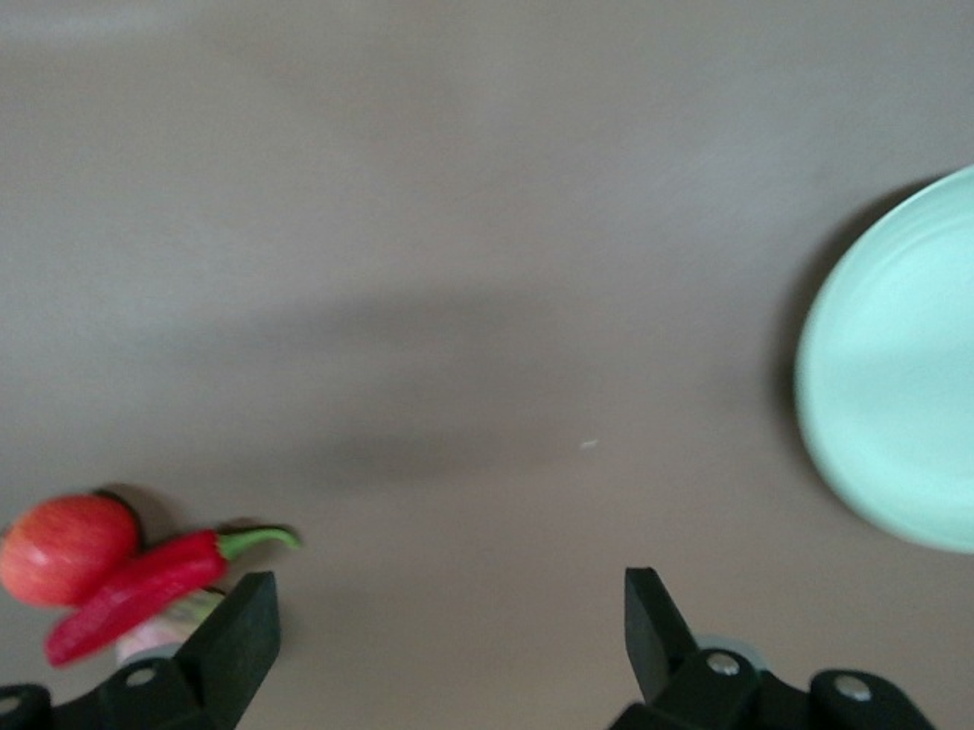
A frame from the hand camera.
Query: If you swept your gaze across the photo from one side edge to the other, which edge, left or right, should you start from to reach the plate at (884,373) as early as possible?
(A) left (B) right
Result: (B) right
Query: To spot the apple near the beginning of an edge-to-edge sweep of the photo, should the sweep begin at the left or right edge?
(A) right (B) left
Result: (B) left
